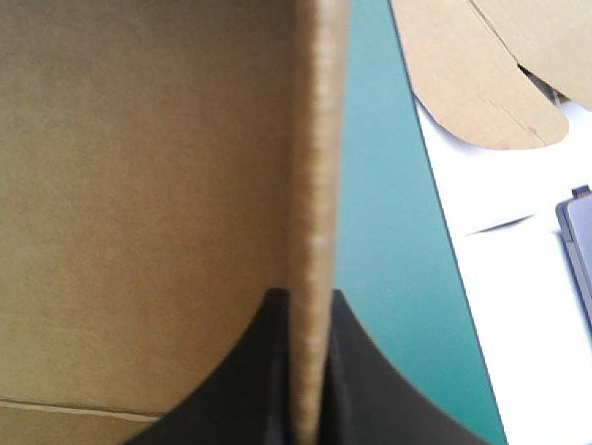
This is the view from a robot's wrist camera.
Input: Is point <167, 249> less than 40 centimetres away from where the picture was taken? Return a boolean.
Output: true
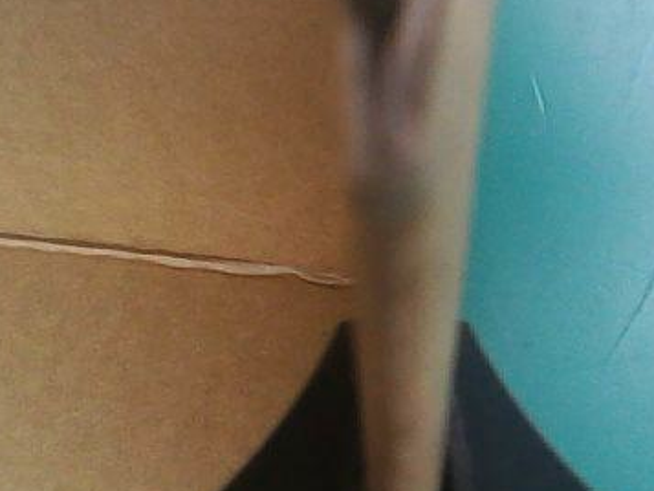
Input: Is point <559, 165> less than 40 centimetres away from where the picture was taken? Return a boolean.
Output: true
